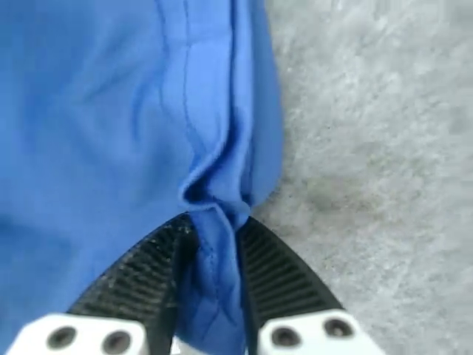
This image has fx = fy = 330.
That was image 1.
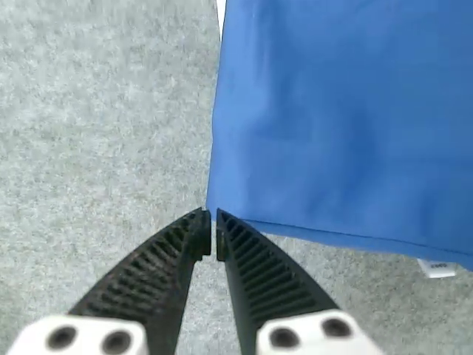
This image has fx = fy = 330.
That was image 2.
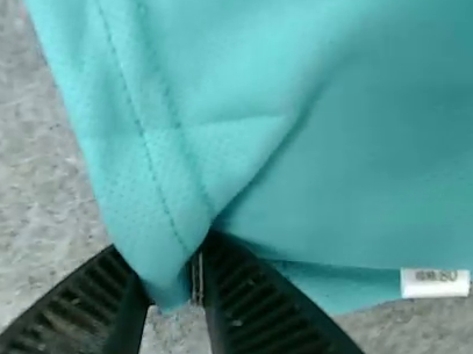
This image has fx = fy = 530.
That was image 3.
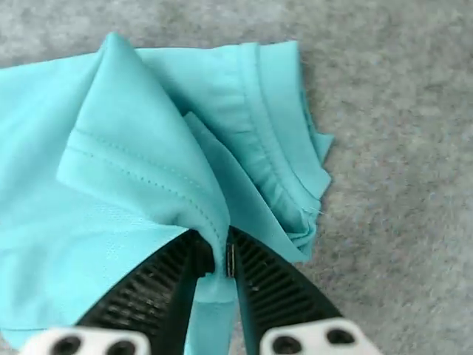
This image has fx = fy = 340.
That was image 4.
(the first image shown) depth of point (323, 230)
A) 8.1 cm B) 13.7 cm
B
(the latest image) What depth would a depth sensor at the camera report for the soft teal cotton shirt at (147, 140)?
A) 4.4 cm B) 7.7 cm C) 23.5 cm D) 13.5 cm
D
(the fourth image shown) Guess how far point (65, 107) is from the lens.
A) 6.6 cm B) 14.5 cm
B
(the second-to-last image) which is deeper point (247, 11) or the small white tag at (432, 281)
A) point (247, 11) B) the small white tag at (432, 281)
B
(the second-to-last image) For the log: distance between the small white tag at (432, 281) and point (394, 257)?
1.0 cm
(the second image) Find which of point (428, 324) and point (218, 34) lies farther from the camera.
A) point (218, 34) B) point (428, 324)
B
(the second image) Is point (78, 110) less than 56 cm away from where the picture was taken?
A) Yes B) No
A
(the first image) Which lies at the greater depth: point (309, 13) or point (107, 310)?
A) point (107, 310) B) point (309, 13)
B
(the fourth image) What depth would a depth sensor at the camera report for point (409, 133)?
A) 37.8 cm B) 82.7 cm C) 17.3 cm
C
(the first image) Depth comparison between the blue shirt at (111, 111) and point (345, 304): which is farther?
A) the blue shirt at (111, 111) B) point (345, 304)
B
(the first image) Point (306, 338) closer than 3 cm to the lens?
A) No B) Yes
A
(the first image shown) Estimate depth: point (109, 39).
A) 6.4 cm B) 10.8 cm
B
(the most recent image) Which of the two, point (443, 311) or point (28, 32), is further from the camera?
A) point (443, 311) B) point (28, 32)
A
